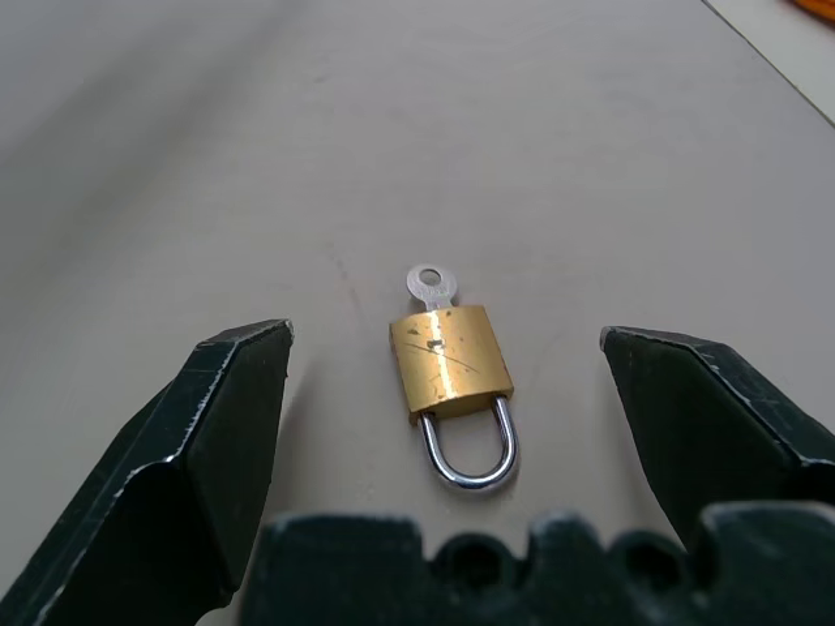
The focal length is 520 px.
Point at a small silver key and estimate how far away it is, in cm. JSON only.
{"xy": [431, 283], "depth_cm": 12.6}
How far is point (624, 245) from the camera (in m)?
0.136
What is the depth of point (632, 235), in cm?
13.8
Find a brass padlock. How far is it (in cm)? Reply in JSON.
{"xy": [453, 372], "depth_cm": 10.5}
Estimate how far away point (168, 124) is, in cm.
15.9
